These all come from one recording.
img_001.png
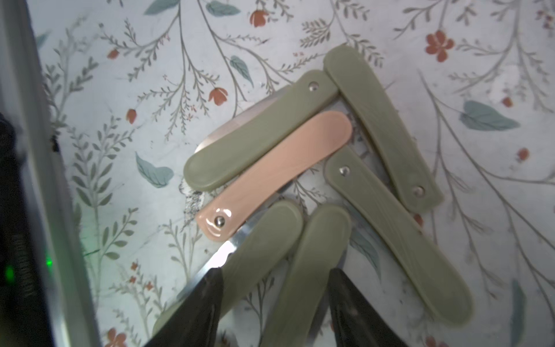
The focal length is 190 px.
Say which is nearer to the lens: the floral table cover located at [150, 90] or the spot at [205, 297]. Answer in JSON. {"value": "spot at [205, 297]"}
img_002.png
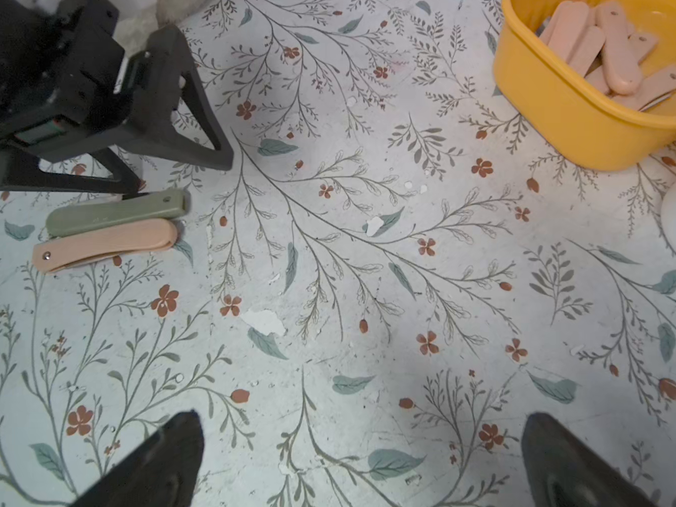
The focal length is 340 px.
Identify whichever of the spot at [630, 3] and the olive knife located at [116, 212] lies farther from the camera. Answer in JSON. {"value": "spot at [630, 3]"}
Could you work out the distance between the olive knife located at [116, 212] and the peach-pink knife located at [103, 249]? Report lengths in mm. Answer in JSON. {"value_mm": 27}
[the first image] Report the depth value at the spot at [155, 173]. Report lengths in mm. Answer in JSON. {"value_mm": 120}
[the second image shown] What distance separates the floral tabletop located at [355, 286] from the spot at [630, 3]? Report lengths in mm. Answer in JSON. {"value_mm": 393}
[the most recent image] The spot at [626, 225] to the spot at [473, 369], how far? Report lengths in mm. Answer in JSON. {"value_mm": 155}
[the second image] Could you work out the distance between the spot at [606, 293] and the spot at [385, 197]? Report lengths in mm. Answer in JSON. {"value_mm": 164}
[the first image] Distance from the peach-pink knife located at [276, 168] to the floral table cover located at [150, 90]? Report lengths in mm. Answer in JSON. {"value_mm": 97}
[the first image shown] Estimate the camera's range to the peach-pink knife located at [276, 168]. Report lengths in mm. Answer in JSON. {"value_mm": 108}
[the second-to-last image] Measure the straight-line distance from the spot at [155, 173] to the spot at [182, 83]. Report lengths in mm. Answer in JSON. {"value_mm": 57}
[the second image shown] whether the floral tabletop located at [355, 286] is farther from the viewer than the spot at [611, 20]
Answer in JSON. {"value": false}
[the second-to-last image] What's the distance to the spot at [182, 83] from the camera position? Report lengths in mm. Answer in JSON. {"value_mm": 127}
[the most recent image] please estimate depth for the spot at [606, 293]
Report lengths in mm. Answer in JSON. {"value_mm": 217}
